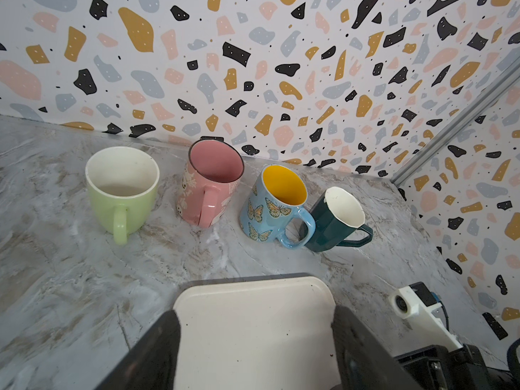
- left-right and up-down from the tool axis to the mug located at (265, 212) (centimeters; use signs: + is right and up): (1.7, -12.2)
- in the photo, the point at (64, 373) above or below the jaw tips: below
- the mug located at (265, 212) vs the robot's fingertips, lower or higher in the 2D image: higher
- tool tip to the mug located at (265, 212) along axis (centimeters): 27.0
